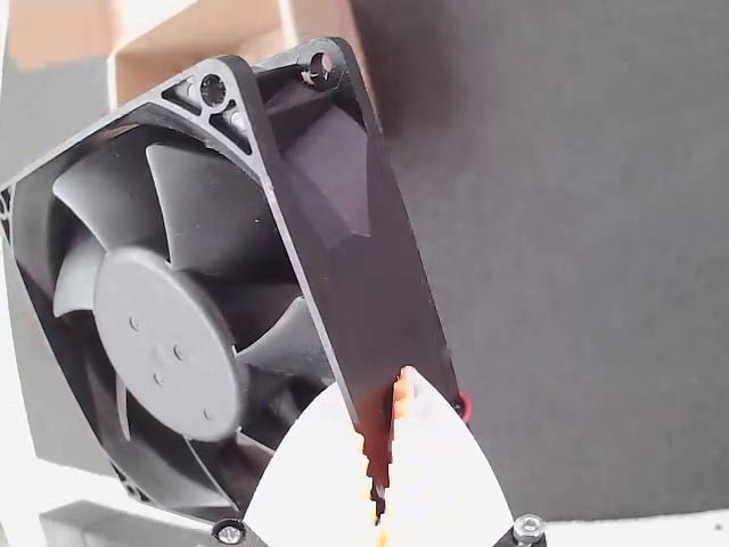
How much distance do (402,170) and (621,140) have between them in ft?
0.489

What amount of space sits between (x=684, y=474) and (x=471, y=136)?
262 mm

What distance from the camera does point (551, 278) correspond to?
375mm

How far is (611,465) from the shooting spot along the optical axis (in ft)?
1.192

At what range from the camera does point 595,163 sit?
0.355 m

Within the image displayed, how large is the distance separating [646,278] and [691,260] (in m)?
0.032

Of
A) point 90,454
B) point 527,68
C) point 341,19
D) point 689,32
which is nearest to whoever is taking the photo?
point 689,32

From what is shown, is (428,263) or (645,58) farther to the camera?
(428,263)

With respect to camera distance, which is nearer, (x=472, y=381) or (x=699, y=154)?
(x=699, y=154)

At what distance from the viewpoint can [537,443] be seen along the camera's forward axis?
0.386 meters

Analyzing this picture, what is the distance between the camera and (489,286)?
15.50 inches

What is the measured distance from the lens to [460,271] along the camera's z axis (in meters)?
0.402

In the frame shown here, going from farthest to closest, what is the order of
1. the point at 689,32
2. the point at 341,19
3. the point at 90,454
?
the point at 90,454 > the point at 341,19 > the point at 689,32

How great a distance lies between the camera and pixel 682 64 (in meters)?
0.321

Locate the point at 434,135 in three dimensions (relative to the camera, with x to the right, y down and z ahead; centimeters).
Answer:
(4.0, -10.0, 40.3)

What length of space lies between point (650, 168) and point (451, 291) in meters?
0.154

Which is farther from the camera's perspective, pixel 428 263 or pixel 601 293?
pixel 428 263

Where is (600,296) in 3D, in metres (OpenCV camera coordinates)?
(0.139, 0.006, 0.361)

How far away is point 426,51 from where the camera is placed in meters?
0.400

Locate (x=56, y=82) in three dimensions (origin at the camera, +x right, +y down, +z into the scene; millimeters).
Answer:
(-369, -238, 604)

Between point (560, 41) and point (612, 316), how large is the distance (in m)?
0.177

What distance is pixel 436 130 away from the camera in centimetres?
40.2

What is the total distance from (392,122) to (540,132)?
0.103 metres
